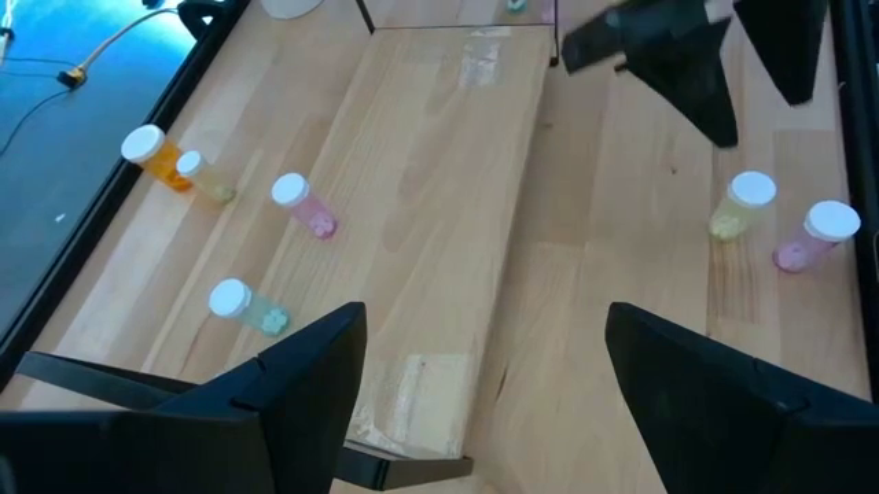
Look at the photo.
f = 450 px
Right or left — which way should the gripper go to line up with the small white-capped bottle at (749, 196)?
Answer:
Right.
Considering the location of the pink bottle at (831, 224), what displacement along the camera's left/right, up/down and forward/back would the small white-capped bottle at (749, 196) need to reach it? A rough figure will do.
Answer:
Right: 0.04 m, down: 0.02 m, back: 0.02 m.
